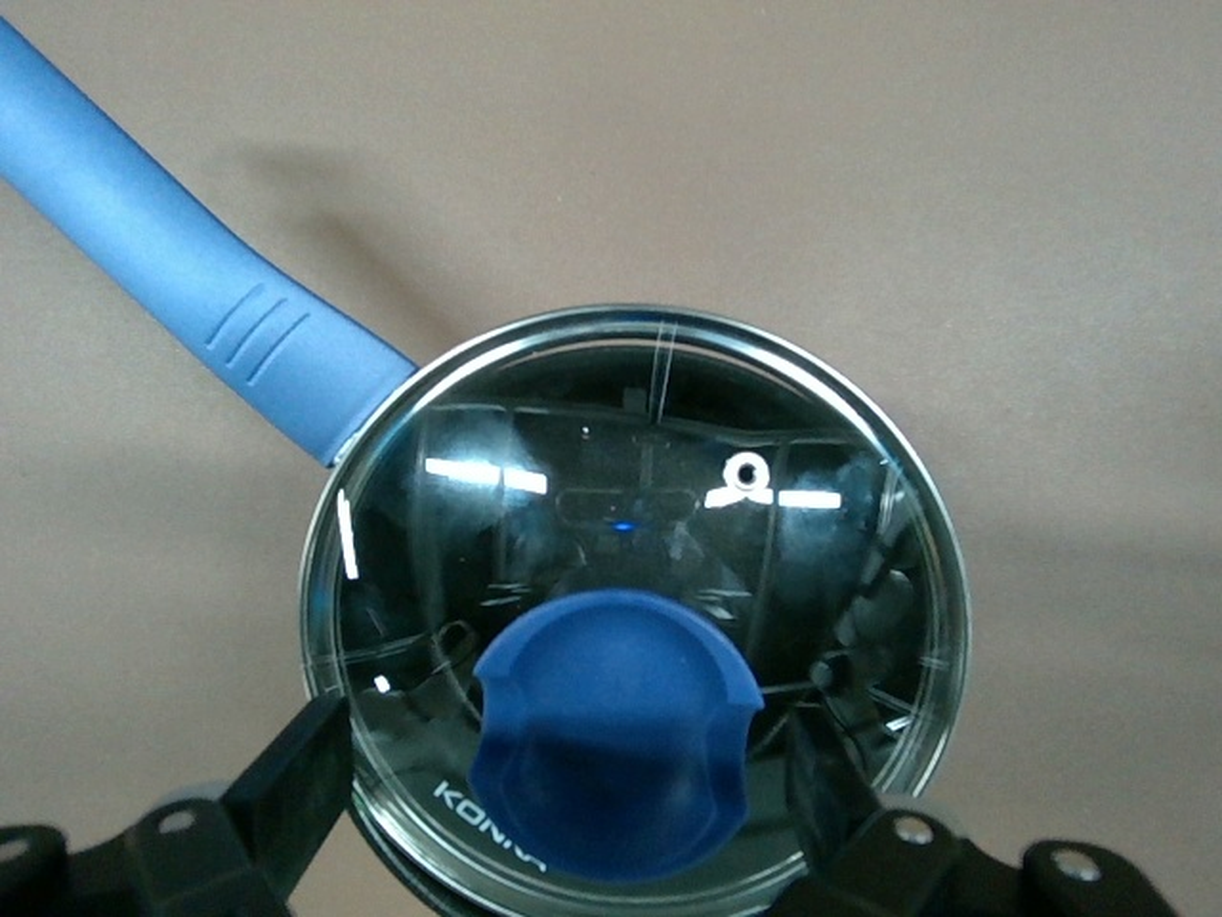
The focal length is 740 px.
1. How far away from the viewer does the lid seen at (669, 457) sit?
170 mm
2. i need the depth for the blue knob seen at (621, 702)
142 mm
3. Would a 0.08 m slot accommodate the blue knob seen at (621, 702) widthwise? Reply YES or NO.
YES
